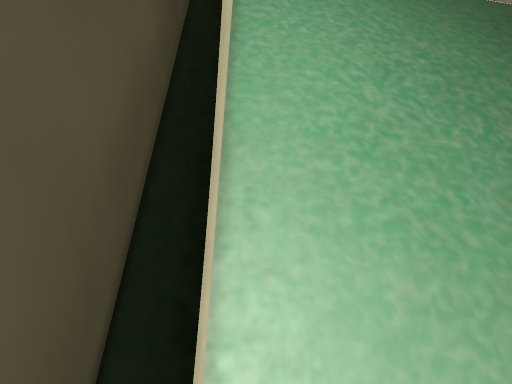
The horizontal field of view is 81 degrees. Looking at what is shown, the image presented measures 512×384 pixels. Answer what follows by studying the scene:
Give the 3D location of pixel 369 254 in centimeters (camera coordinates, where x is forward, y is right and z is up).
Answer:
(86.5, 32.9, -18.1)

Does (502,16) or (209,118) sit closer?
(209,118)

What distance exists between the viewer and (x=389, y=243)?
35.24 inches

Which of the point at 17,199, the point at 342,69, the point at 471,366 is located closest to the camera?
the point at 17,199

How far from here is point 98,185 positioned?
0.552 meters

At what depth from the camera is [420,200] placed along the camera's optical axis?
100.6 centimetres

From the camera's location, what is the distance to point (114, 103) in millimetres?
601

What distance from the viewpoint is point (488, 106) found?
54.39 inches

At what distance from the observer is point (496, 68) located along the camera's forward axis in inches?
62.76

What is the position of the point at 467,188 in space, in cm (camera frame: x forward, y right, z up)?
(107.0, 75.9, 1.3)

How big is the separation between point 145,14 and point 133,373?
852 millimetres

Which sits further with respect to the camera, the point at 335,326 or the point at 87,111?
the point at 335,326

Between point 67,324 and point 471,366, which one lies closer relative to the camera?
point 67,324

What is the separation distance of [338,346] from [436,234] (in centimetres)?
49.3

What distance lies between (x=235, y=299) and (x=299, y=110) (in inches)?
29.94

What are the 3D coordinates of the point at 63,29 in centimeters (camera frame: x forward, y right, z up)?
(39.7, -25.7, 21.7)

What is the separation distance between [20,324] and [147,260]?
1.339 feet

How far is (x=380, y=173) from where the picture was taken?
104.8 cm

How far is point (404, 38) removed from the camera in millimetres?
1629

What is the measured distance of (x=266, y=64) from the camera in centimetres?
130.7

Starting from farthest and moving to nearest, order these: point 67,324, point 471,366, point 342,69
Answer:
point 342,69 → point 471,366 → point 67,324

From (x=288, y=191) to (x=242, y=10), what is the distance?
3.672 ft

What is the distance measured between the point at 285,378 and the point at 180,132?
0.782m
